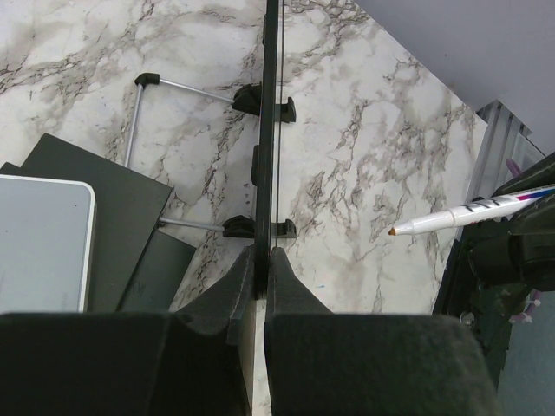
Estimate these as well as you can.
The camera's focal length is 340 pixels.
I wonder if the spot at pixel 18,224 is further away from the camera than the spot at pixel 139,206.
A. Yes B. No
B

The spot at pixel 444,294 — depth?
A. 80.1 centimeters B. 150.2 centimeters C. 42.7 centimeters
C

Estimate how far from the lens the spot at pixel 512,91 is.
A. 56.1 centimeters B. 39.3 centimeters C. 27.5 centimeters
A

